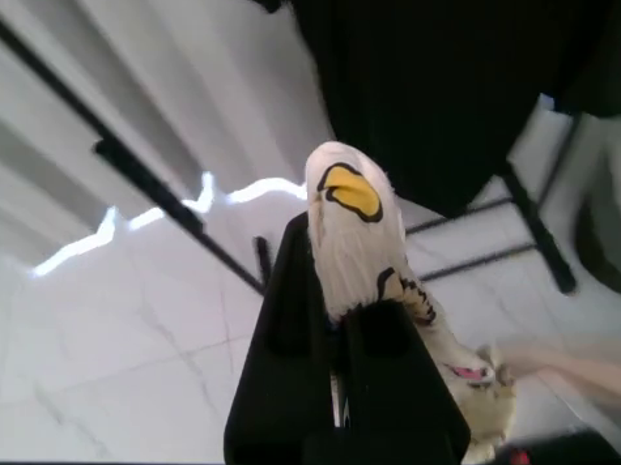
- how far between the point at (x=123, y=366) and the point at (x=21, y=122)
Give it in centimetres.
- ~71.0 centimeters.
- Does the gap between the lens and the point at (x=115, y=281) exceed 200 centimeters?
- No.
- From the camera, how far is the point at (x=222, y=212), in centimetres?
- ~134.3 centimeters.
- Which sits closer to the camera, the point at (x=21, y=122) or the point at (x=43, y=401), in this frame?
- The point at (x=21, y=122).
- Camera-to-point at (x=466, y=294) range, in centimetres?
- ~109.4 centimeters.
